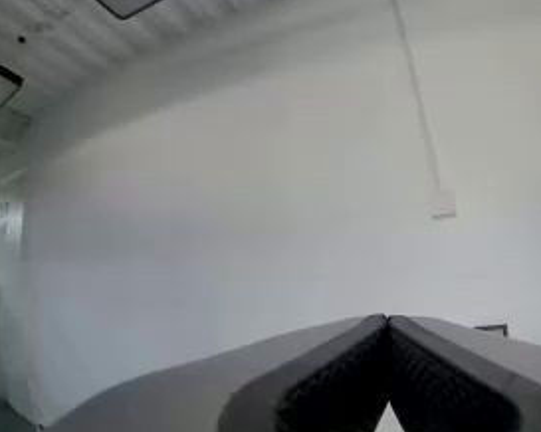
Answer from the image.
Prompt: Which is closer: the spot at pixel (438,92), the spot at pixel (254,108)?
Response: I'd say the spot at pixel (438,92).

Prompt: Which is closer: the spot at pixel (421,135), the spot at pixel (341,20)?
Response: I'd say the spot at pixel (421,135).

Prompt: Which is closer: the spot at pixel (272,90), the spot at pixel (185,119)?
Response: I'd say the spot at pixel (272,90).

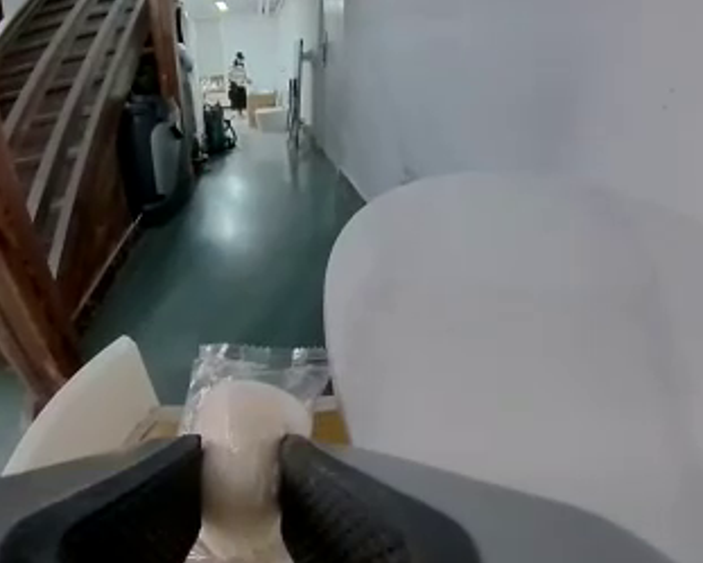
Prompt: Which is closer: the spot at pixel (249,507), the spot at pixel (109,249)?
Response: I'd say the spot at pixel (249,507).

Prompt: Which is closer: the spot at pixel (220,197), the spot at pixel (175,272)?
Response: I'd say the spot at pixel (175,272).

